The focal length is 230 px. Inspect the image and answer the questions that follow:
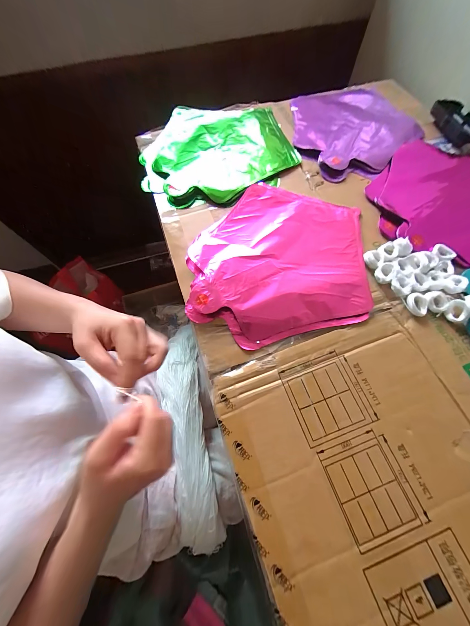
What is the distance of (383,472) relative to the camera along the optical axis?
0.758 feet

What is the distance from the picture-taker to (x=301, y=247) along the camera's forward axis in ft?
1.076

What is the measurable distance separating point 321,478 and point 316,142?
508mm

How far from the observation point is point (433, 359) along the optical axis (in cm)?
27.0

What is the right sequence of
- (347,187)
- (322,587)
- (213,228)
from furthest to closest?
(347,187) > (213,228) > (322,587)

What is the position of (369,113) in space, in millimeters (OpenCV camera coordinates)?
(274, -406, 473)

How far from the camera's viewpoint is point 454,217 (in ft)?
1.152

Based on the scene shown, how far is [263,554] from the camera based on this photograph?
21.1cm

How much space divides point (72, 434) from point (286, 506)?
0.797ft

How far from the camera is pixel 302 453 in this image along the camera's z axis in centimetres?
23.9

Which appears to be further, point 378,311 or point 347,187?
point 347,187

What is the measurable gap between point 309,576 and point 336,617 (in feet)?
0.104

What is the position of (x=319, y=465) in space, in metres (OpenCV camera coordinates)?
(0.085, 0.154, 0.235)

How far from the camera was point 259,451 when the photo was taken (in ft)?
0.794

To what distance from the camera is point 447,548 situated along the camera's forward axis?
20.8cm

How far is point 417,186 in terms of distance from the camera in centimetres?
37.7

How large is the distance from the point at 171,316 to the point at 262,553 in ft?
2.360

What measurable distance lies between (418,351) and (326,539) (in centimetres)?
21.8

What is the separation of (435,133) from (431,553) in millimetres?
648

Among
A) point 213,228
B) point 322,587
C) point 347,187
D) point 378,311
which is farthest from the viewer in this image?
point 347,187

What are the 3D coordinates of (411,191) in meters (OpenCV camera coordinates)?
(0.283, -0.195, 0.373)

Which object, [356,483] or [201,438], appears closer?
[356,483]

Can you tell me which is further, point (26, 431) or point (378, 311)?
point (378, 311)
